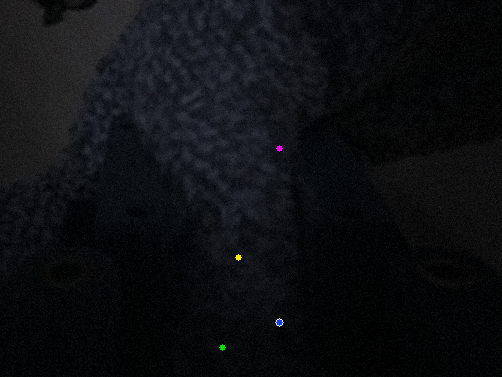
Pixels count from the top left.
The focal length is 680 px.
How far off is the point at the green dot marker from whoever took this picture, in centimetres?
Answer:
Around 7.8 cm
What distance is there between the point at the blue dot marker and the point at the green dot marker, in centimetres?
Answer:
Around 0.7 cm
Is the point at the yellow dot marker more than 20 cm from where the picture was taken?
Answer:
No
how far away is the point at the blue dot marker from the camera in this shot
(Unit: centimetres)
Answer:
Around 7.8 cm
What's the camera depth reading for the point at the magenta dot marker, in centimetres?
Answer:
Around 8.6 cm
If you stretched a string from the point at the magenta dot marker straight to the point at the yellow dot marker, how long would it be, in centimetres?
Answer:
Around 1.5 cm
